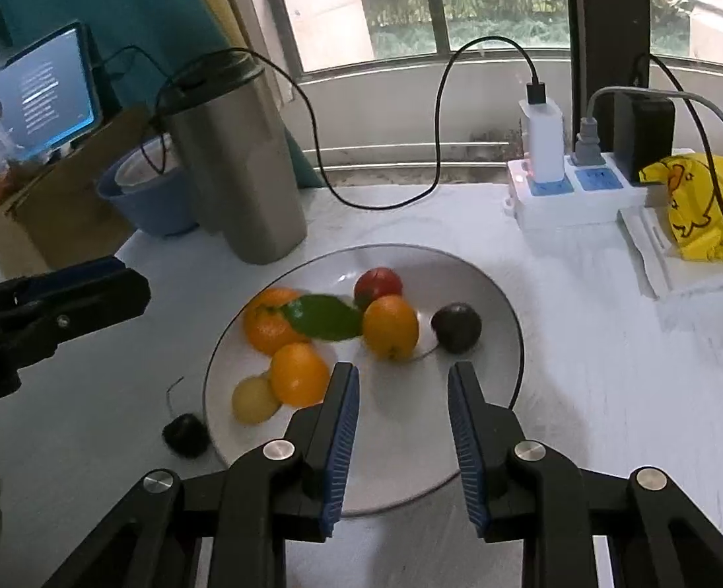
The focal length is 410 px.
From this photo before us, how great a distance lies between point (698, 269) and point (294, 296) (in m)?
0.25

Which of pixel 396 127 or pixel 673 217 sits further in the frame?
pixel 396 127

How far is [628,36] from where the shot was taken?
0.24 metres

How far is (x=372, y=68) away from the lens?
1.69 m

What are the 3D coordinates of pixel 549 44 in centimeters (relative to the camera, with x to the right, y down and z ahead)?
(79.3, -107.3, 137.4)

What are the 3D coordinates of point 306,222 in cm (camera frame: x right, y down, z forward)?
(-5.2, -6.6, 37.5)

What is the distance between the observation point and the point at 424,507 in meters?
0.17

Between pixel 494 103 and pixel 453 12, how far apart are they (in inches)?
17.85

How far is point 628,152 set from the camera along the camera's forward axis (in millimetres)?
241

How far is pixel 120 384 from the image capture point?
0.901 ft

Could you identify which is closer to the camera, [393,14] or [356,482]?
[356,482]

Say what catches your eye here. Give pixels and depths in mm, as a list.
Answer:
- white plate (473, 291): 227 mm
- green leaf (323, 316): 231 mm
- yellow fruit (255, 399): 211 mm
- steel tumbler (240, 165): 278 mm
- red fruit (378, 286): 242 mm
- dark round fruit (457, 327): 211 mm

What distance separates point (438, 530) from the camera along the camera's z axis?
0.16 m

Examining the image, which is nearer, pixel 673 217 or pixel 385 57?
pixel 673 217

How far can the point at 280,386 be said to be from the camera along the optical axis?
21.0cm

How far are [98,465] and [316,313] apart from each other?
0.648 feet

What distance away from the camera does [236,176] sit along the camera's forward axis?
283mm

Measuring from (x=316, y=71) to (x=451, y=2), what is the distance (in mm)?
761
